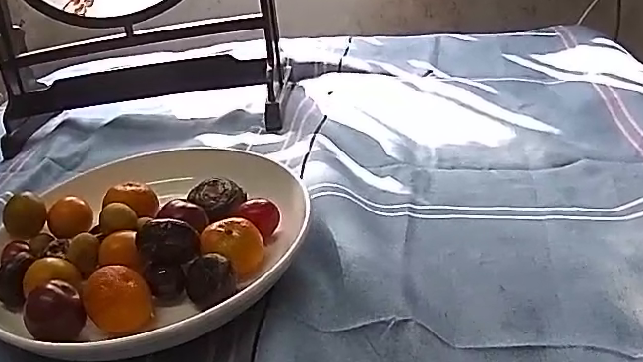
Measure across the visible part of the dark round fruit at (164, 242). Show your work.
Actual size ≈ 4.1 cm
Endpoints: (136, 242), (198, 242)
Size in the image = 198 - 136 = 62 px
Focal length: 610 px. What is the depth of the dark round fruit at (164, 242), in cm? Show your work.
Distance from the camera = focal length · actual size / size in the image = 610 · 4.1 / 62 = 40.3 cm
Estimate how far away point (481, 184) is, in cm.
48.9
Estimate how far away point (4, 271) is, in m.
0.390
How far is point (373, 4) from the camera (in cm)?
129.3
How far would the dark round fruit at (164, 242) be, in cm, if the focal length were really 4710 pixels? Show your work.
Distance from the camera = focal length · actual size / size in the image = 4710 · 4.1 / 62 = 311.5 cm
